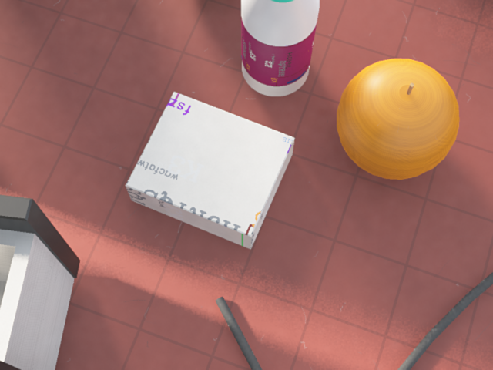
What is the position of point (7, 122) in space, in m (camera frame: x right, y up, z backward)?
(-0.170, 0.045, -0.526)

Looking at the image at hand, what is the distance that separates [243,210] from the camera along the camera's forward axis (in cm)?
47.2

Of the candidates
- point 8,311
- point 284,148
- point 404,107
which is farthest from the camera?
point 284,148

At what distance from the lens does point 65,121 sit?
52.6cm

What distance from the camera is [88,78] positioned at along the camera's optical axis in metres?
0.54

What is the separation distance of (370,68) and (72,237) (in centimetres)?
22.5

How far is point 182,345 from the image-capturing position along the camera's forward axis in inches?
18.51

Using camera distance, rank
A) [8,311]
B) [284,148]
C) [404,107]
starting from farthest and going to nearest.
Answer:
1. [284,148]
2. [404,107]
3. [8,311]

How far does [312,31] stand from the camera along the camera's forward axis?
47.6 centimetres

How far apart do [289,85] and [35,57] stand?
18.8cm

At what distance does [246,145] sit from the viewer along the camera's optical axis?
19.22 inches

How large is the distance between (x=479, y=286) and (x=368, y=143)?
0.391ft

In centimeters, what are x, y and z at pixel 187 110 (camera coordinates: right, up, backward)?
(-4.0, 5.0, -49.7)

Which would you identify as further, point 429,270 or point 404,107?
point 429,270

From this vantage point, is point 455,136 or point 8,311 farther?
point 455,136

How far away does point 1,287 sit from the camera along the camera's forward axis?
1.546 feet

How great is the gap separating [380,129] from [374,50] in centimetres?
11.6

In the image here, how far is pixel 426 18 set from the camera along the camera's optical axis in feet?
1.83

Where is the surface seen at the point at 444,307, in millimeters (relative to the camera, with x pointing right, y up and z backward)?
(128, -79, -479)

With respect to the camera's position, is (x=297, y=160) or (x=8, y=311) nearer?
(x=8, y=311)

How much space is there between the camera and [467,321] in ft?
1.56

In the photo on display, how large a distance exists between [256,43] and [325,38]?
9.3 centimetres

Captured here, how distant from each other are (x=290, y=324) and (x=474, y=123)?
0.640 feet
